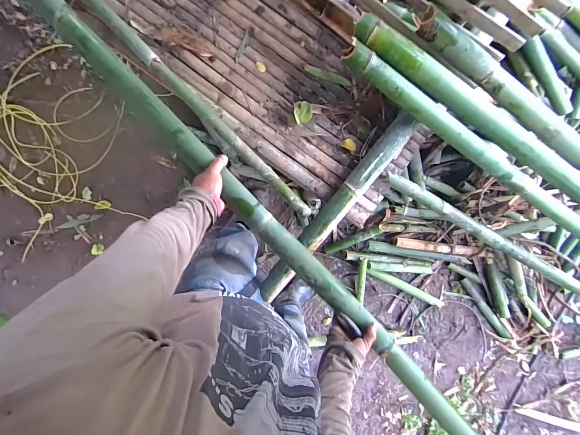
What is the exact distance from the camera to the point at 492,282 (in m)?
1.466

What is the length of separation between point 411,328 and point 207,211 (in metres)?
1.295

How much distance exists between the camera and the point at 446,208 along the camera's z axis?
904 mm

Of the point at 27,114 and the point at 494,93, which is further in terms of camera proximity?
the point at 27,114

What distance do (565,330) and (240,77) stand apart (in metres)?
1.873

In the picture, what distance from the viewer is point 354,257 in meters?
1.418

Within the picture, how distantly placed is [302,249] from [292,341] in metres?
0.275

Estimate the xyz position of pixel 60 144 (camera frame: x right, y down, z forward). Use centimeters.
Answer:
(-101.5, -32.5, 136.8)

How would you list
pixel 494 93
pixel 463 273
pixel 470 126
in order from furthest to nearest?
pixel 463 273, pixel 470 126, pixel 494 93

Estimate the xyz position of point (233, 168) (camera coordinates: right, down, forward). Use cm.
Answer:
(-24.4, -21.1, 133.1)

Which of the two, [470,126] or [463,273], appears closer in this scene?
[470,126]

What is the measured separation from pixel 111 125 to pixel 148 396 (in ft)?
4.826

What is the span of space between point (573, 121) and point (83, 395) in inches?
53.81

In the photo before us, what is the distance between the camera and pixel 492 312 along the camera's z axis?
4.877 feet

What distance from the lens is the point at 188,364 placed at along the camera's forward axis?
0.237 metres

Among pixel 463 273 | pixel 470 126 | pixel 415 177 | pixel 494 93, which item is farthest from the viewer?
pixel 463 273

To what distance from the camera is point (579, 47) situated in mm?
879

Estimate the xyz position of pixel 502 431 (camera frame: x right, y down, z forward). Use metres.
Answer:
(1.013, 1.022, 1.473)

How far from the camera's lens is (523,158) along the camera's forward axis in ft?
2.816

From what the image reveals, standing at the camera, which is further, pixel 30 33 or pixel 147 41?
pixel 30 33

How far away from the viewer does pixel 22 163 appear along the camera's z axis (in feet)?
4.404

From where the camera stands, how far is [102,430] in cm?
16.3

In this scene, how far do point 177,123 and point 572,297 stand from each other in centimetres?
186.4
